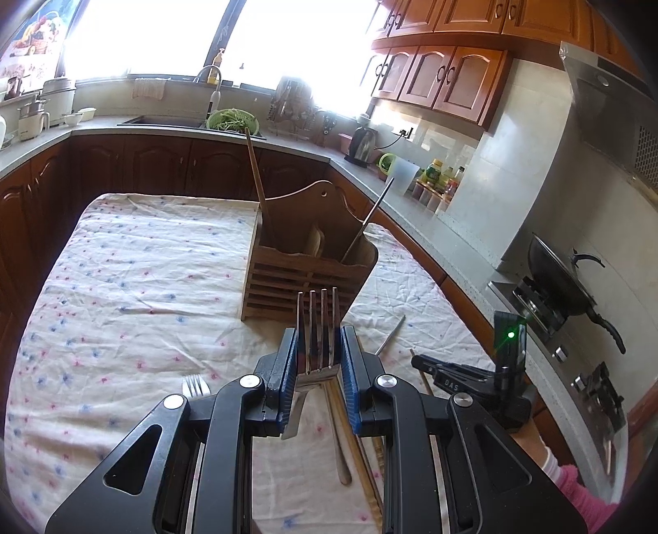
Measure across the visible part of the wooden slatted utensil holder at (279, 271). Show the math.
Real size ~ 15.0 cm
Edge pixels: (250, 247), (377, 258)
Apparent size = sqrt((377 - 250)**2 + (258 - 247)**2) = 127 px
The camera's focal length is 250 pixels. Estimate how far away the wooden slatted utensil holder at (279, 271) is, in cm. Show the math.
Distance = focal length * real size / apparent size = 250 * 15.0 / 127 = 29.5 cm
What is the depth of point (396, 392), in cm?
7.1
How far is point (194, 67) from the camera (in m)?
1.200
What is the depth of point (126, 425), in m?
0.156
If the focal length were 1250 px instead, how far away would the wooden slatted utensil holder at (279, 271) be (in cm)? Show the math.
Distance = focal length * real size / apparent size = 1250 * 15.0 / 127 = 147.6 cm
